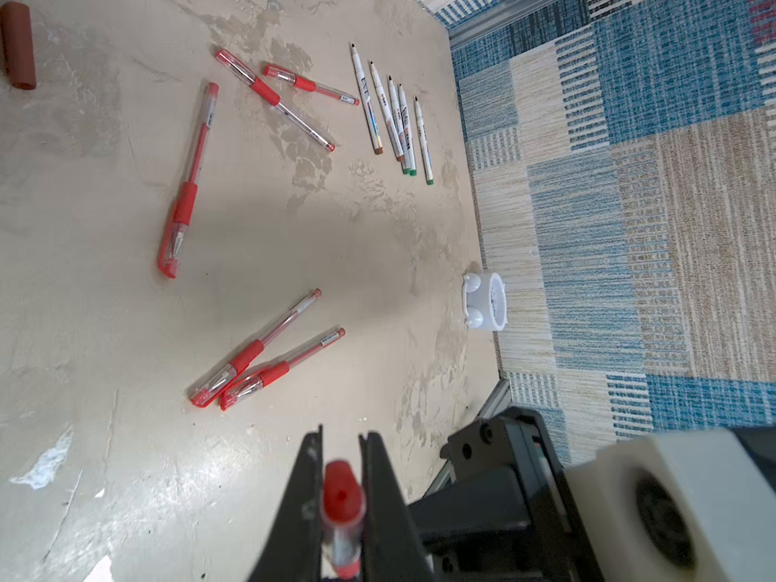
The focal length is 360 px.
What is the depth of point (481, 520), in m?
0.135
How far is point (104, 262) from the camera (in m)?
0.223
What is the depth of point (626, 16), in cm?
62.2
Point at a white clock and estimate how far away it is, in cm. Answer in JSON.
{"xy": [488, 309], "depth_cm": 64.9}
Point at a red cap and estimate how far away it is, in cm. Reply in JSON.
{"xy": [340, 496], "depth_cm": 7.3}
